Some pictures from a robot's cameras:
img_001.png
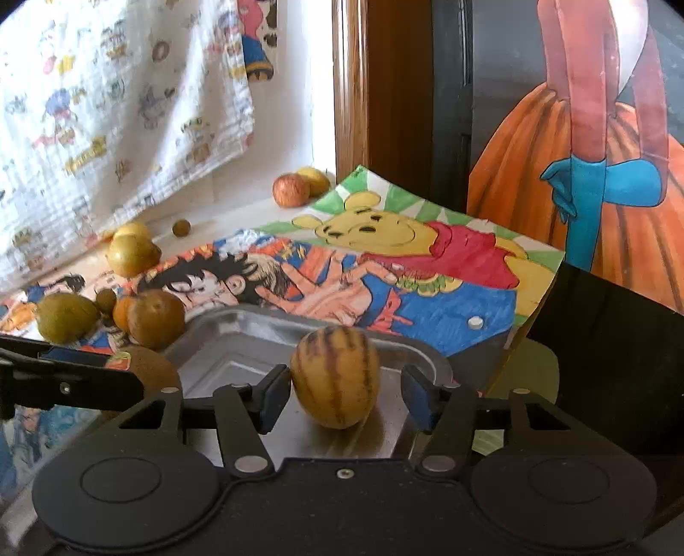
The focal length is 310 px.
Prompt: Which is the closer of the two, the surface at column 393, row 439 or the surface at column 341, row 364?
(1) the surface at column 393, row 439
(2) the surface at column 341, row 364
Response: 2

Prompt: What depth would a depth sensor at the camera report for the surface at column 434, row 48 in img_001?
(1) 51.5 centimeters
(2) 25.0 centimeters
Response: 1

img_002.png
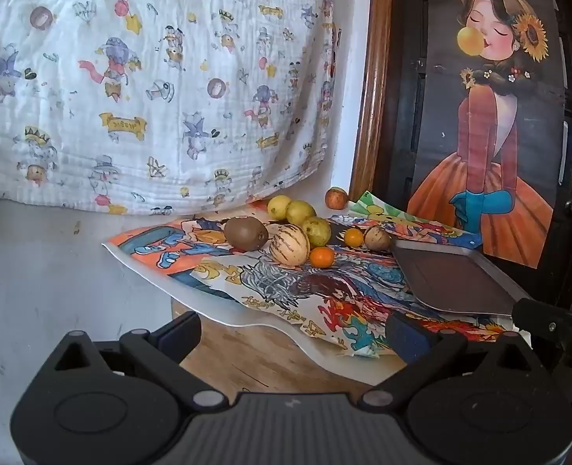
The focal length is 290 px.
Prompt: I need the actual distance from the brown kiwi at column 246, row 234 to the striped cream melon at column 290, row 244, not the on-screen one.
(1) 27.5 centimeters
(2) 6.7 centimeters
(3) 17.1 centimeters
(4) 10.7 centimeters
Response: 2

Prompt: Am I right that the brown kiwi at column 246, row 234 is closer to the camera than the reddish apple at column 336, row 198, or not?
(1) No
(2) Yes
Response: 2

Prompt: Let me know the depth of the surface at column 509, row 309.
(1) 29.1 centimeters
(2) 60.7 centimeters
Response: 1

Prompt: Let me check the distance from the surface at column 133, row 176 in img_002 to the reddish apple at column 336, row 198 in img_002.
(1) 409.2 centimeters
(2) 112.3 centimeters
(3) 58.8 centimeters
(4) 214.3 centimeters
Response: 3

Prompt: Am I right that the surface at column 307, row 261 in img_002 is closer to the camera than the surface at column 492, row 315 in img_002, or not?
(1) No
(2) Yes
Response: 1

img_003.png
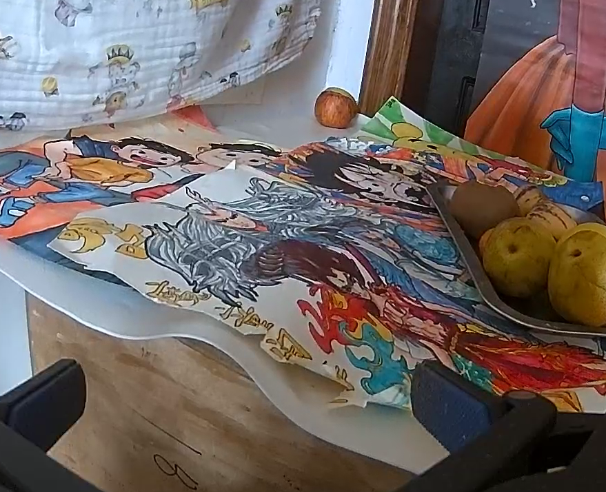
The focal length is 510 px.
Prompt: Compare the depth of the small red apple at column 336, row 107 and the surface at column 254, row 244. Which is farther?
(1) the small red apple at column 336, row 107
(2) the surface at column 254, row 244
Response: 1

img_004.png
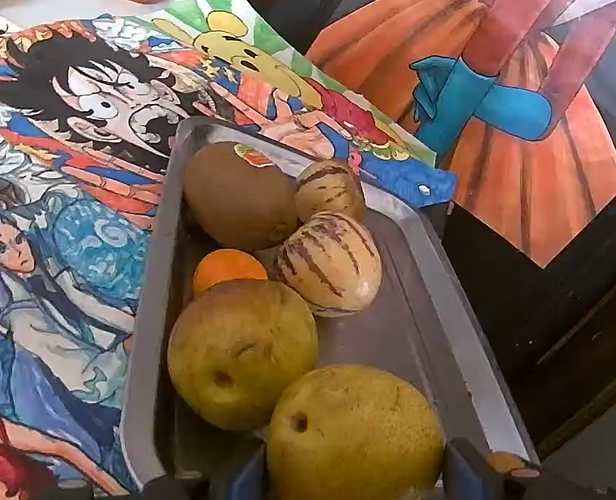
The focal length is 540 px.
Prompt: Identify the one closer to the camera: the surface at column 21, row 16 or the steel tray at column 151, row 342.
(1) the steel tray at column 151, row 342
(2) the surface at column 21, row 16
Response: 1

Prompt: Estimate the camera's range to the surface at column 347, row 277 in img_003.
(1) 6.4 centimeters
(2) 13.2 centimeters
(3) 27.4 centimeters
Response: 3

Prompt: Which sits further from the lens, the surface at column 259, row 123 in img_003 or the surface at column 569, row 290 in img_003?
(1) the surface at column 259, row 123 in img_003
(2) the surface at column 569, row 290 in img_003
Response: 1

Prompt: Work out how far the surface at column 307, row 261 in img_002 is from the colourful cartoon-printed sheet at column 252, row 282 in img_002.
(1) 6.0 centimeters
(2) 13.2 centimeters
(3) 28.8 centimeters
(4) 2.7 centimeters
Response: 2

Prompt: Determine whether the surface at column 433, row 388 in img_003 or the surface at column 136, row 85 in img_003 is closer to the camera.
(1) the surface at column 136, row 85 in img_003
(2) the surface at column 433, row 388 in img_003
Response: 2

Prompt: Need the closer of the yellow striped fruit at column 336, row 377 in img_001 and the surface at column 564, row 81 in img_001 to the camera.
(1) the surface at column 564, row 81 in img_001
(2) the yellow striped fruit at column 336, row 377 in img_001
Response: 2

